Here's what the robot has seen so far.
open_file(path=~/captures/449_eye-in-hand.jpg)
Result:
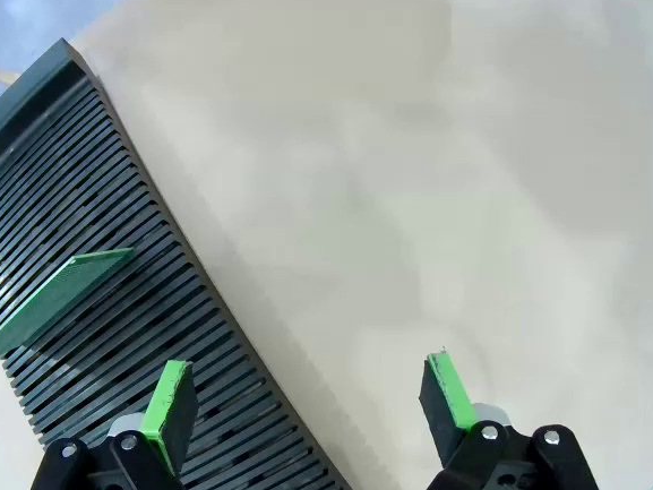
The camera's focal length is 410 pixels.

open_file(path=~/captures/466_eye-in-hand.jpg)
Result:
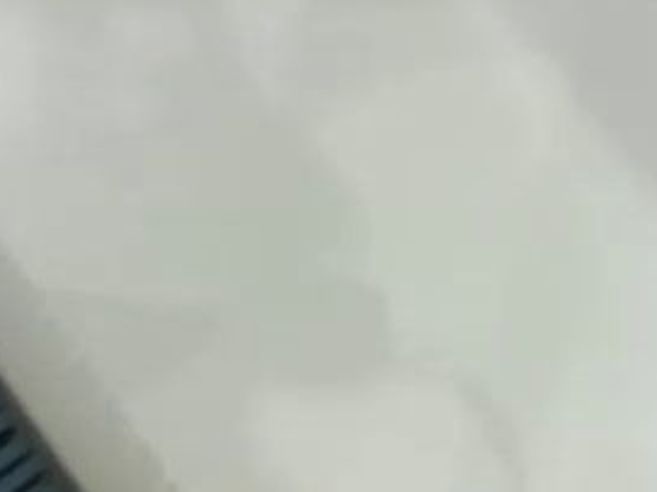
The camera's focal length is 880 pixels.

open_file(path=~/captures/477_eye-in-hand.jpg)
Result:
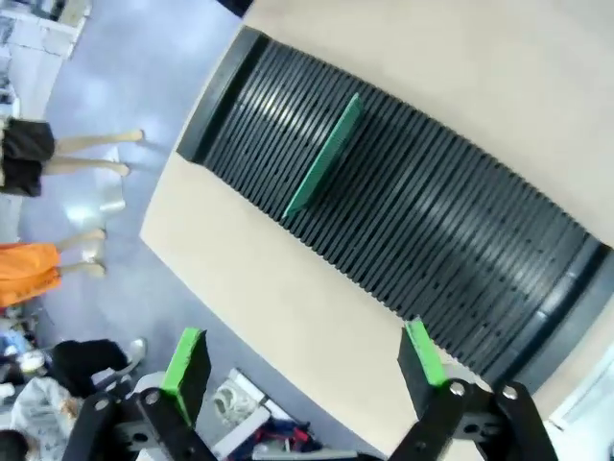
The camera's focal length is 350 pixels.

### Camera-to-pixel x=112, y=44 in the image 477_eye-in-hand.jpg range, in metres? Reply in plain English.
Around 1.93 metres.

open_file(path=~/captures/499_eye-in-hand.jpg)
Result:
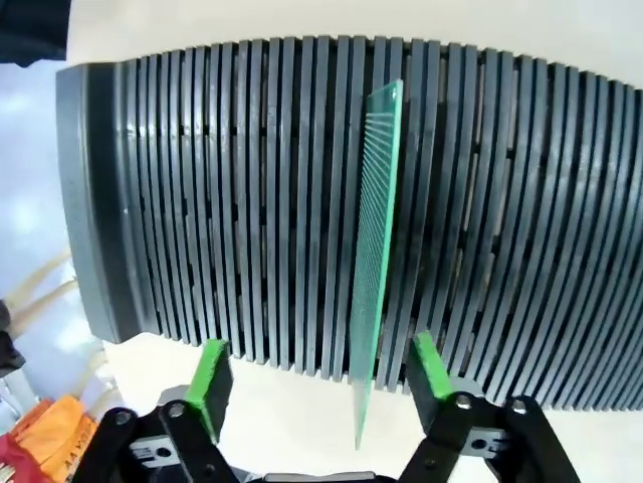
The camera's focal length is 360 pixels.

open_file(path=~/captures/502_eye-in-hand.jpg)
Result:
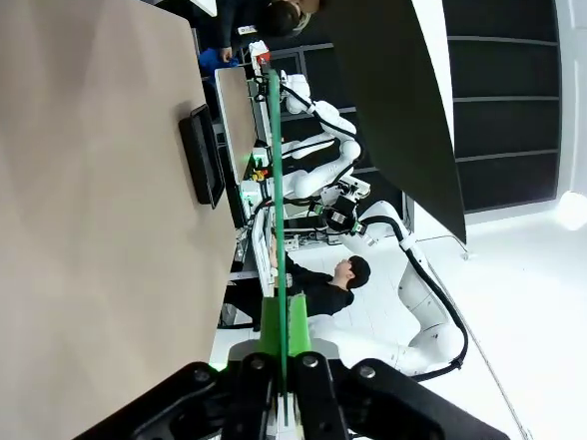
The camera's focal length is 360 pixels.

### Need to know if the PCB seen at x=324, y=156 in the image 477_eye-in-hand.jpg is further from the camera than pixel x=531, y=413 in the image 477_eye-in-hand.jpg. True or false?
true

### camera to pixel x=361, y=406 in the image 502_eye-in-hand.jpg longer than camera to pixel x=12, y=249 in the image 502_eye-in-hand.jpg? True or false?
false

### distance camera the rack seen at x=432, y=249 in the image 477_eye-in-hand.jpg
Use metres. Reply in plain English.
Roughly 0.31 metres.

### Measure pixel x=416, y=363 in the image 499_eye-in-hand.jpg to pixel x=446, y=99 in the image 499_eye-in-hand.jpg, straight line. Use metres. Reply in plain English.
0.11 metres or so.

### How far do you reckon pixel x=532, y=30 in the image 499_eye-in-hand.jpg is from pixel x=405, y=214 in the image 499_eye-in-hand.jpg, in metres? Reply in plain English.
Estimated: 0.11 metres.

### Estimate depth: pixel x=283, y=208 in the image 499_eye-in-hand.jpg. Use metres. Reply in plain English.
Looks like 0.17 metres.

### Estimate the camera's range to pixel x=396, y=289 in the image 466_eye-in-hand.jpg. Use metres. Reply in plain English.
Looks like 0.27 metres.

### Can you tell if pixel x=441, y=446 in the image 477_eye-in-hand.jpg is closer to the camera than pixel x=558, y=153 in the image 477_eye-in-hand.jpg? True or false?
true

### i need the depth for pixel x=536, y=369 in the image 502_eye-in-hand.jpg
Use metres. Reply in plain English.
Estimated at 2.54 metres.

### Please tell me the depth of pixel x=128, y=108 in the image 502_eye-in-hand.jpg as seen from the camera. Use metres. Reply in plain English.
It's roughly 0.41 metres from the lens.

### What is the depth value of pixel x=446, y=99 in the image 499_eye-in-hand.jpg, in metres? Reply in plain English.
Its depth is about 0.14 metres.

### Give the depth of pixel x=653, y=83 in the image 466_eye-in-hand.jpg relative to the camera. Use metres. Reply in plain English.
Looks like 0.29 metres.

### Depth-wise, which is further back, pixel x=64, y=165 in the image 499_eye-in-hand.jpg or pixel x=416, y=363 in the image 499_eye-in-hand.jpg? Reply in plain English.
Pixel x=64, y=165 in the image 499_eye-in-hand.jpg is the farther one.

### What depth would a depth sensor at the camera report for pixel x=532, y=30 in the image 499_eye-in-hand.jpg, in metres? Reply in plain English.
Estimated at 0.13 metres.

